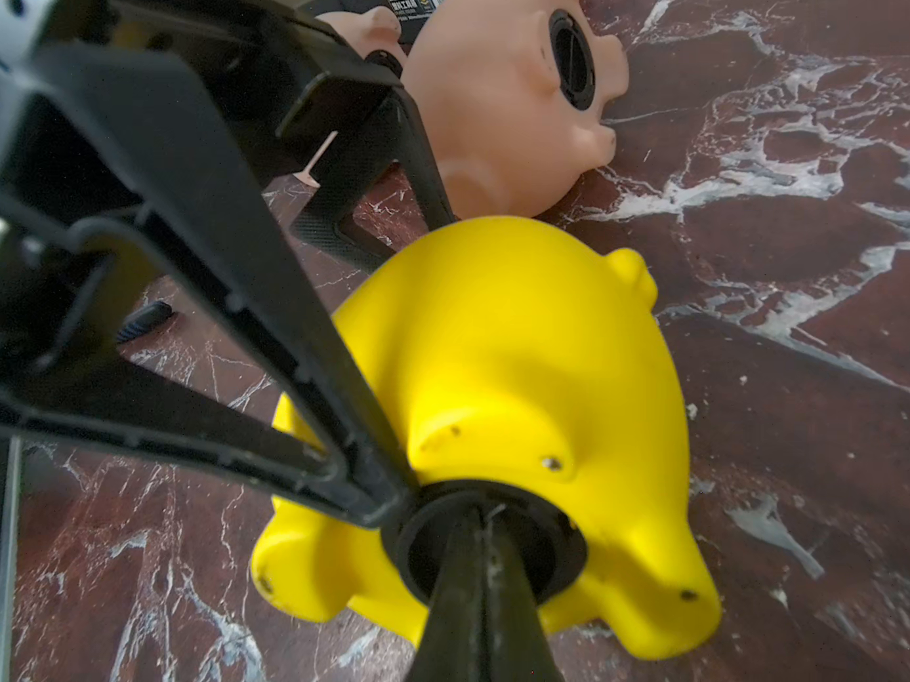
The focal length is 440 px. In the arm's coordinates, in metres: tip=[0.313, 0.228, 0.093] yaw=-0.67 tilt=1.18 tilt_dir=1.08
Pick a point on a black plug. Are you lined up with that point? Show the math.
Black plug: at (554, 553)
Spot straight below the gripper: (481, 534)
Offset right in the picture ≈ 0.016 m
Offset up in the picture ≈ -0.004 m
Picture right, in the arm's axes = (cos(yaw), sin(yaw)) = (cos(-0.67), sin(-0.67)) = (0.784, -0.621)
Picture up, in the arm's axes = (-sin(yaw), cos(yaw)) = (0.621, 0.784)
Move = offset right * picture right + offset up * picture up = 0.016 * (0.784, -0.621) + (-0.004) * (0.621, 0.784) = (0.010, -0.013) m
Goal = tip + move = (0.313, 0.228) + (0.010, -0.013) = (0.323, 0.215) m
Distance to move = sqrt(0.010^2 + (-0.013)^2) = 0.016 m
Lined up (within 0.02 m)? 0.016 < 0.02, so yes
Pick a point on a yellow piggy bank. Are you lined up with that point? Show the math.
Yellow piggy bank: at (526, 357)
Spot straight below the gripper: (481, 534)
Offset right in the picture ≈ 0.020 m
Offset up in the picture ≈ 0.023 m
Picture right, in the arm's axes = (cos(yaw), sin(yaw)) = (cos(-0.67), sin(-0.67)) = (0.784, -0.621)
Picture up, in the arm's axes = (-sin(yaw), cos(yaw)) = (0.621, 0.784)
Move = offset right * picture right + offset up * picture up = 0.020 * (0.784, -0.621) + 0.023 * (0.621, 0.784) = (0.030, 0.006) m
Goal = tip + move = (0.313, 0.228) + (0.030, 0.006) = (0.343, 0.234) m
Distance to move = sqrt(0.030^2 + 0.006^2) = 0.031 m
Lined up (within 0.02 m)? 0.031 >= 0.02, so no
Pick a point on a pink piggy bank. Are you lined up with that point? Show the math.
Pink piggy bank: at (495, 121)
Spot straight below the gripper: (481, 534)
Offset right in the picture ≈ 0.004 m
Offset up in the picture ≈ 0.148 m
Picture right, in the arm's axes = (cos(yaw), sin(yaw)) = (cos(-0.67), sin(-0.67)) = (0.784, -0.621)
Picture up, in the arm's axes = (-sin(yaw), cos(yaw)) = (0.621, 0.784)
Move = offset right * picture right + offset up * picture up = 0.004 * (0.784, -0.621) + 0.148 * (0.621, 0.784) = (0.095, 0.114) m
Goal = tip + move = (0.313, 0.228) + (0.095, 0.114) = (0.408, 0.342) m
Distance to move = sqrt(0.095^2 + 0.114^2) = 0.148 m
Lined up (within 0.02 m)? 0.148 >= 0.02, so no
